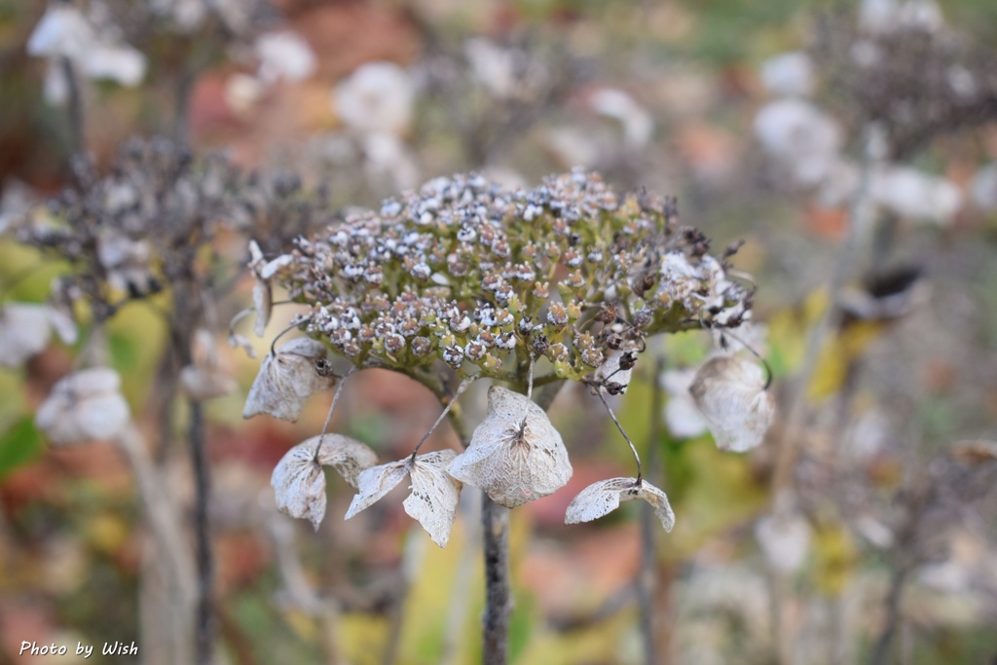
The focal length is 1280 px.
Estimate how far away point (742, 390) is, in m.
0.31
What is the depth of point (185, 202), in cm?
39.3
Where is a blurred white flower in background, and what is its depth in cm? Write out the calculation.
Position in the image: (84, 408)
Endpoints: (38, 426), (120, 391)
Size in pixels = sqrt((120 - 38)^2 + (426 - 391)^2) = 89 px
True size ≈ 2.6 cm
Depth = focal length * true size / size in pixels = 1280 * 2.6 / 89 = 37.4 cm
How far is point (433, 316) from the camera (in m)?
0.28
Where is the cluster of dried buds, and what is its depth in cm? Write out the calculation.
Position in the image: (496, 327)
Endpoints: (260, 371), (751, 295)
Size in pixels = sqrt((751 - 260)^2 + (371 - 295)^2) = 497 px
True size ≈ 11.4 cm
Depth = focal length * true size / size in pixels = 1280 * 11.4 / 497 = 29.4 cm
